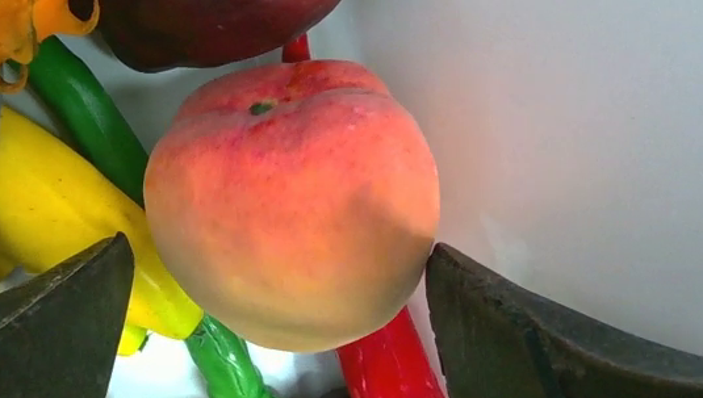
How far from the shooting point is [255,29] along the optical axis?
0.14 metres

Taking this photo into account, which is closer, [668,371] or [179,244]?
[668,371]

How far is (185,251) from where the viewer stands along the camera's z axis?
0.417 ft

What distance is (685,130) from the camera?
9.4 centimetres

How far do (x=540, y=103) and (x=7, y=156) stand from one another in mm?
121

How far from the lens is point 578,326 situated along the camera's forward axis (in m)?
0.09

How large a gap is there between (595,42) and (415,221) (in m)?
0.05

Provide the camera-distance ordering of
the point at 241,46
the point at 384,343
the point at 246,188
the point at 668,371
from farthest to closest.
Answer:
the point at 384,343, the point at 241,46, the point at 246,188, the point at 668,371

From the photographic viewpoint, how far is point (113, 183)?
0.16m

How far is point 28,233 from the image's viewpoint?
0.13 m

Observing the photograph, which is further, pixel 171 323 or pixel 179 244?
pixel 171 323

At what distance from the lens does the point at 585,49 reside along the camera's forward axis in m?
0.11

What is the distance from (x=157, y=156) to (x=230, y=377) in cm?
10.3

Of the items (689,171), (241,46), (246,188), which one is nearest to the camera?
(689,171)

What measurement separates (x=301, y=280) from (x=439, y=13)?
0.08 m

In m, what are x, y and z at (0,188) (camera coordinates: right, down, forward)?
(-0.083, -0.002, 0.126)

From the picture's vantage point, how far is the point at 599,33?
106mm

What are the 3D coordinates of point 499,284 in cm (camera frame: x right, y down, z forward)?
(2.8, 1.6, 11.5)

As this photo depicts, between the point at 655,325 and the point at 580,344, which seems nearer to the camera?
the point at 580,344

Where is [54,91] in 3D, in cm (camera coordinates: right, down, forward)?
(-8.2, -3.0, 14.8)

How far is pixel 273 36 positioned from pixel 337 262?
60 millimetres

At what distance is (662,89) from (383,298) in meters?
0.07

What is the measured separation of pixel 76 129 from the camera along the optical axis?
0.15 metres
